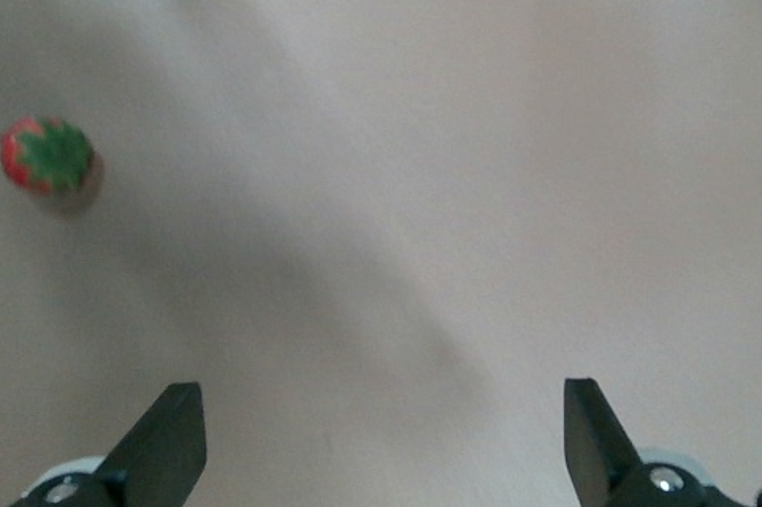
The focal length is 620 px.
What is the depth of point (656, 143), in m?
0.281
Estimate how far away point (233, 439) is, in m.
0.231
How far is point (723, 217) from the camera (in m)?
0.273
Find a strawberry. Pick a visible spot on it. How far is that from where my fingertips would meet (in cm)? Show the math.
Where the fingertips would meet: pixel (385, 390), depth ≈ 16.4 cm
Strawberry: pixel (46, 156), depth ≈ 24.2 cm
Ahead = object depth − fingertip depth = 24.2 − 16.4 = 7.8 cm
Right of the fingertips ≈ -14.0 cm
Down from the fingertips ≈ -6.4 cm
Total distance = √(ahead² + right² + down²) = √(7.8² + (-14.0)² + (-6.4)²) = 17.3 cm
